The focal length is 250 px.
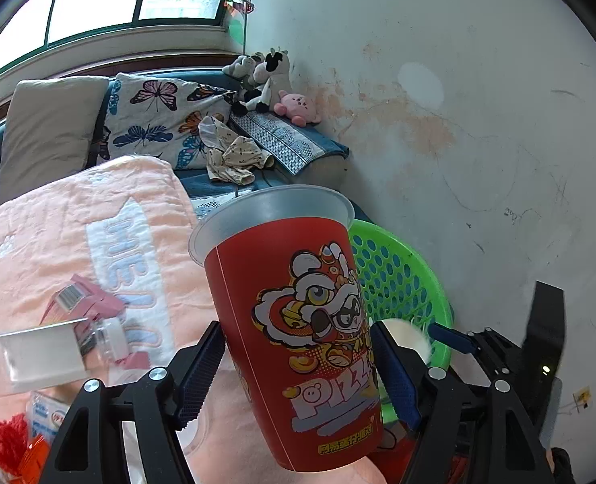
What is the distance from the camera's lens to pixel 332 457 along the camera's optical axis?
0.07 metres

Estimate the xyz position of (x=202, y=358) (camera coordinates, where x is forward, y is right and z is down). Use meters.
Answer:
(0.085, -0.038, 0.045)

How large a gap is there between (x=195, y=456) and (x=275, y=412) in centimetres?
15.5

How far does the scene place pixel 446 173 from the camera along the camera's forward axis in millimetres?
725

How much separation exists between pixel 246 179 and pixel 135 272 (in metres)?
0.72

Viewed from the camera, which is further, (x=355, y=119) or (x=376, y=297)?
(x=355, y=119)

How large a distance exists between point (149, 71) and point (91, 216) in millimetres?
1149

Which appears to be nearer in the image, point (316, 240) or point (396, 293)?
point (316, 240)

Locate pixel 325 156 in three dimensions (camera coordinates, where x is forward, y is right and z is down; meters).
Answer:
(0.930, 0.108, -0.337)

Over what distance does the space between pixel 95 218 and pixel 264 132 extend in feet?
2.90

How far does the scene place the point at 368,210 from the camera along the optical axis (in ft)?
3.35

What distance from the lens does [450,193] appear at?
73.5cm

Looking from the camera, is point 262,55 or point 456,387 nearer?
point 456,387

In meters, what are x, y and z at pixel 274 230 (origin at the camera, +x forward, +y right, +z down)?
(0.095, -0.009, -0.004)

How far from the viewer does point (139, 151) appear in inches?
31.60

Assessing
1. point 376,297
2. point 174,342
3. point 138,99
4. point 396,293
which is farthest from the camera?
point 138,99

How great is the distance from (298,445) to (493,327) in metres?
0.99

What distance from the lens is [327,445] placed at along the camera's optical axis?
0.07 m

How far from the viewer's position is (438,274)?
841mm

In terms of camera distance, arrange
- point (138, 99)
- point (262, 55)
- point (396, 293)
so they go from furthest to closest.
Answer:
point (262, 55) > point (138, 99) > point (396, 293)

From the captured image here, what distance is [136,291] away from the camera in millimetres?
234

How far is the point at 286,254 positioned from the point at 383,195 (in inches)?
36.96

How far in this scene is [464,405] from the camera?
0.174ft
